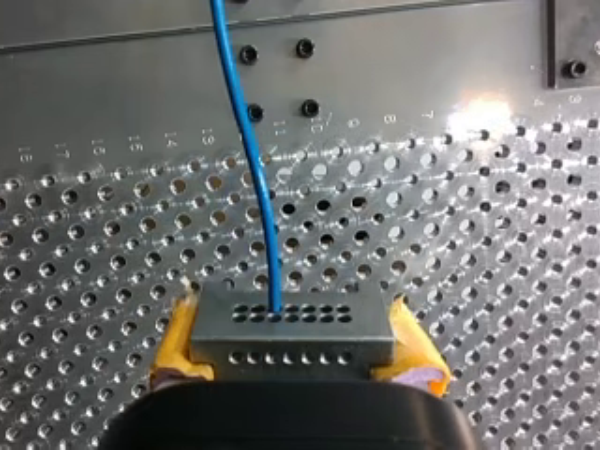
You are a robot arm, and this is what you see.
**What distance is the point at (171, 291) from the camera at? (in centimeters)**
32.4 cm, roughly.

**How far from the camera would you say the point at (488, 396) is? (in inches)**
13.6 in from the camera.

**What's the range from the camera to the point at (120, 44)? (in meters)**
I'd estimate 0.298 m.

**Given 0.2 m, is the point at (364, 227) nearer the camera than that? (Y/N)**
N

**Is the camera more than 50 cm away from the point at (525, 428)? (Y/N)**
N

